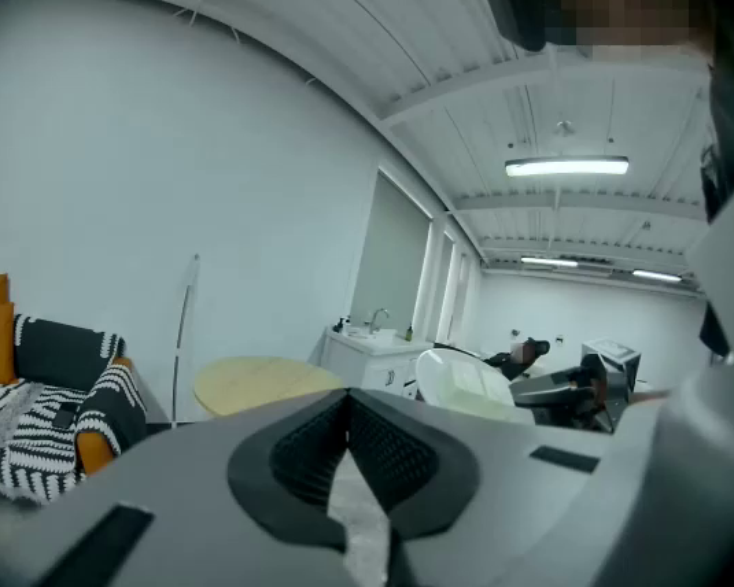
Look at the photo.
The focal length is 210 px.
* **range offset the spot at pixel 517,200 behind the spot at pixel 316,139 (metres):** 1.12
* **range offset the spot at pixel 405,276 behind the spot at pixel 275,246 (metres):** 1.46
* **range offset the spot at pixel 423,288 behind the spot at pixel 246,292 (metres):** 1.97
* **the spot at pixel 329,294 depth value (metres):** 1.64
* **Distance (the spot at pixel 517,200, the spot at pixel 246,292) (metres):** 3.41
